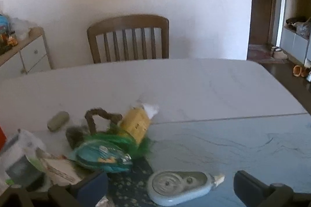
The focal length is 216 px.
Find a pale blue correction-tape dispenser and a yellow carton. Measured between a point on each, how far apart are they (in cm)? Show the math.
Pale blue correction-tape dispenser: pixel (180, 185), depth: about 25.7 cm
Yellow carton: pixel (136, 125), depth: about 31.8 cm
Offset in the image plane: about 9.7 cm
Depth offset = 31.8 - 25.7 = 6.1 cm
Distance = sqrt(offset in the image plane^2 + depth offset^2) = sqrt(9.7^2 + 6.1^2) = 11.5 cm
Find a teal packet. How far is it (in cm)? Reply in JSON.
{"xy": [100, 154], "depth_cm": 25.4}
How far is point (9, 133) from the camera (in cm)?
36.2
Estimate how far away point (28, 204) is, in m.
0.06
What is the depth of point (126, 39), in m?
1.14
